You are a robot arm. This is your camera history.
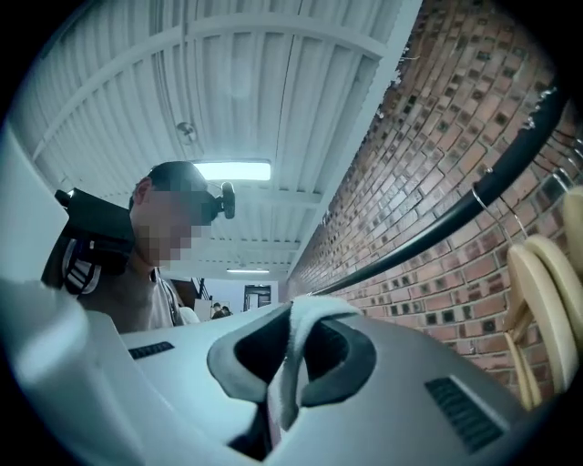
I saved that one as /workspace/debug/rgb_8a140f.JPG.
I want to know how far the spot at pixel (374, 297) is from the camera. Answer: Close to 2.3 ft.
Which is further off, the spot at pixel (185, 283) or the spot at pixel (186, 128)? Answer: The spot at pixel (185, 283) is further away.
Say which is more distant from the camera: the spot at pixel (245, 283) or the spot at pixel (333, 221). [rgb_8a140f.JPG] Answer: the spot at pixel (245, 283)
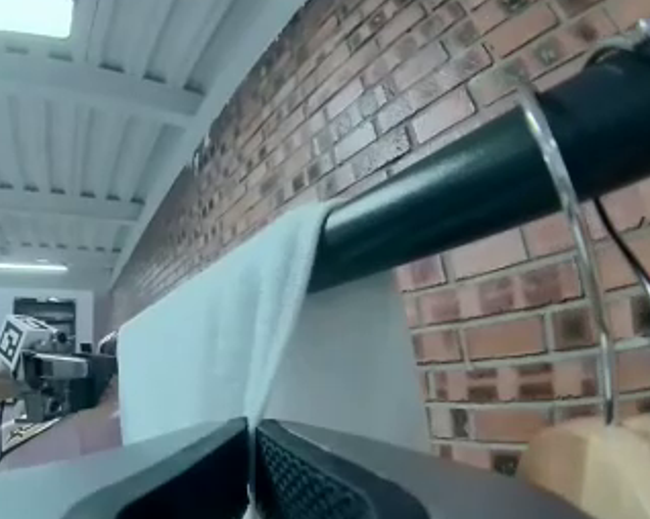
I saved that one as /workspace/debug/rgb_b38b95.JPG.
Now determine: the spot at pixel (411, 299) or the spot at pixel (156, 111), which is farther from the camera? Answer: The spot at pixel (156, 111) is more distant.
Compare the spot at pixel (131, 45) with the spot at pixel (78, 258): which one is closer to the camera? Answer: The spot at pixel (131, 45) is nearer the lens.
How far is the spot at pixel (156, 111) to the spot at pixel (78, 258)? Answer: approx 9.6 ft
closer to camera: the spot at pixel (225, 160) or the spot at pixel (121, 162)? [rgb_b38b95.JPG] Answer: Going with the spot at pixel (225, 160).
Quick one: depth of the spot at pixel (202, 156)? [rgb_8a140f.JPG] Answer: Approximately 4.1 ft.
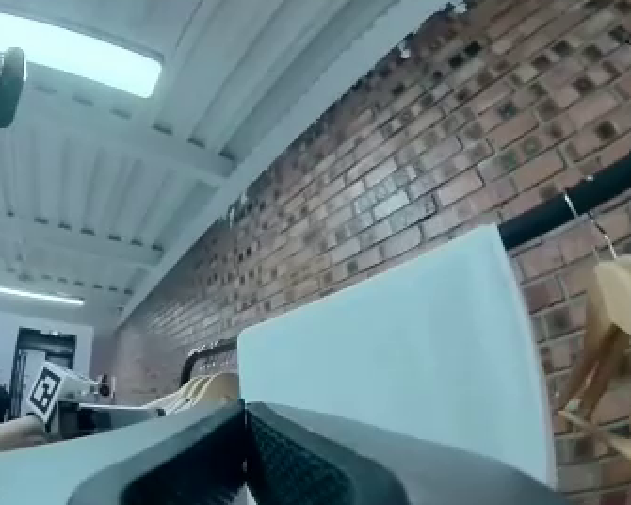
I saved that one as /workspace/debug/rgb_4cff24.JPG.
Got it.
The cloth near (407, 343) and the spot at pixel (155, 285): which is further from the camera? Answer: It's the spot at pixel (155, 285).
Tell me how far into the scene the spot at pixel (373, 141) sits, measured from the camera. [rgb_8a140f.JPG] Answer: Its depth is about 2.3 ft.
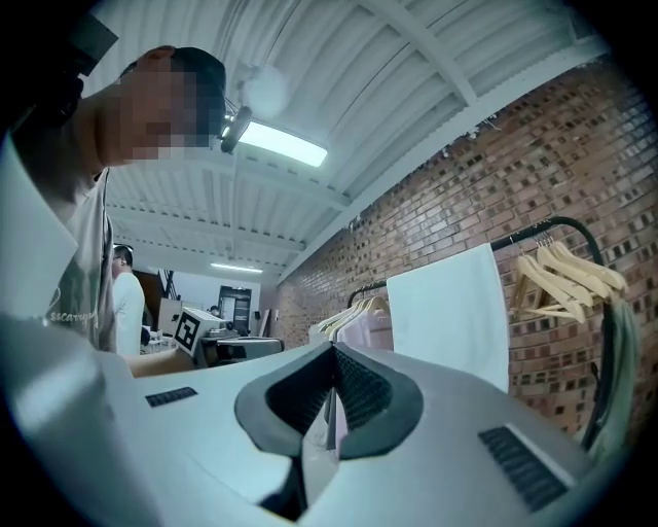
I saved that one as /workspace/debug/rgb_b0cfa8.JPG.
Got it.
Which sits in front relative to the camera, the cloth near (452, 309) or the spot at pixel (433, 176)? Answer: The cloth near (452, 309) is the nearer one.
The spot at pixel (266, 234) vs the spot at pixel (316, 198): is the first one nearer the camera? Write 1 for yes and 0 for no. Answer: 0
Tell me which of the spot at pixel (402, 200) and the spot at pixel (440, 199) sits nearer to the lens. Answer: The spot at pixel (440, 199).
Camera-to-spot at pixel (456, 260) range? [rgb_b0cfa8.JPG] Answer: The spot at pixel (456, 260) sits about 1.4 ft away.
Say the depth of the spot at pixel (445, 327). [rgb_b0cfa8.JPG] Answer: The spot at pixel (445, 327) sits about 1.4 ft away.
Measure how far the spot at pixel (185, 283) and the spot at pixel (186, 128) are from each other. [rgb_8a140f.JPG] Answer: It's about 23.4 ft.
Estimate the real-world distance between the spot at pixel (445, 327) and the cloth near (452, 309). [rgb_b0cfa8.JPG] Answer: The distance is about 0.2 ft.
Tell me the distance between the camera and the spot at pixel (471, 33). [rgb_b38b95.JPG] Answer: The spot at pixel (471, 33) sits about 1.5 ft away.
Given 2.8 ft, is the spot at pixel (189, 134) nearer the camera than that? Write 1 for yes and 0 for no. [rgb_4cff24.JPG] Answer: 0
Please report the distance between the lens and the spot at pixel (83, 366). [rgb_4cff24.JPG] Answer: Roughly 10.7 ft.
